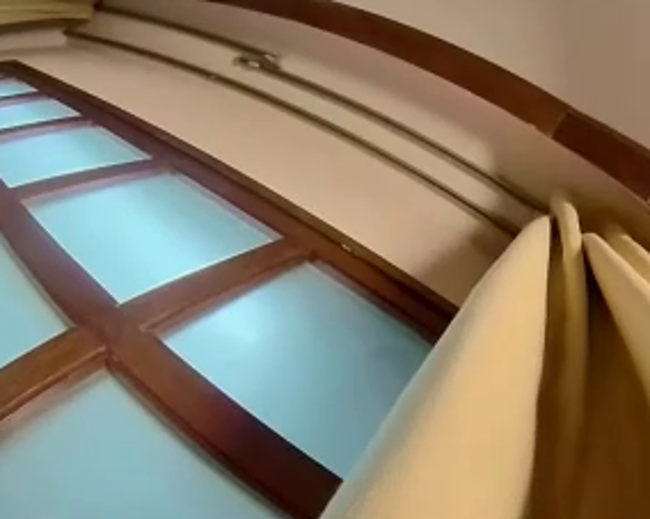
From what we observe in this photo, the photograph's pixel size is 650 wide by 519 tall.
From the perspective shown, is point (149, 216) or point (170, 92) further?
point (170, 92)

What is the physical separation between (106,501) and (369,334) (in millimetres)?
258

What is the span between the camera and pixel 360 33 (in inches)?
25.00

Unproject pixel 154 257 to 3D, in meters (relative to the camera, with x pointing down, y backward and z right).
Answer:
(-0.007, -0.354, -0.173)

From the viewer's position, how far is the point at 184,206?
0.452 metres

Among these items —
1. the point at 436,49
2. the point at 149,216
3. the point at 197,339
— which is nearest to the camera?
the point at 197,339

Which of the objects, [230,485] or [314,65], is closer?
[230,485]

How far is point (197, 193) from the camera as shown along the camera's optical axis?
49.0 cm

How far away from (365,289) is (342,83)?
1.988ft

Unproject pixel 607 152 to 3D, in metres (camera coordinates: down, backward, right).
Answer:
(-0.184, -0.409, 0.395)

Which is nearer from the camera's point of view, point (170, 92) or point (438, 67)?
point (438, 67)

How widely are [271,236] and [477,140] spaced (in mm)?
491

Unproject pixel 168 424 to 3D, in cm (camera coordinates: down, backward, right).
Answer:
(10.3, -21.0, -10.9)

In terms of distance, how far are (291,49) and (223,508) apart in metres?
0.918

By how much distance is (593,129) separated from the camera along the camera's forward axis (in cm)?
43.2

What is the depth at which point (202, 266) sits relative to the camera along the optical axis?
1.184 feet

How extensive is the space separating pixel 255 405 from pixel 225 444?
0.127 ft

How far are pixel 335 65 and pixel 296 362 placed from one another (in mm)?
723

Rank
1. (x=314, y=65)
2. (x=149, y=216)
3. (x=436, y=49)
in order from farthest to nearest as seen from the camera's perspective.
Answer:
(x=314, y=65) > (x=436, y=49) > (x=149, y=216)

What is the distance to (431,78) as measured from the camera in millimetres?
597

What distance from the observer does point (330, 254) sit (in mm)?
441

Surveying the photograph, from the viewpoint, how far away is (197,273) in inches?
13.77

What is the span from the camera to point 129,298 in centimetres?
29.6
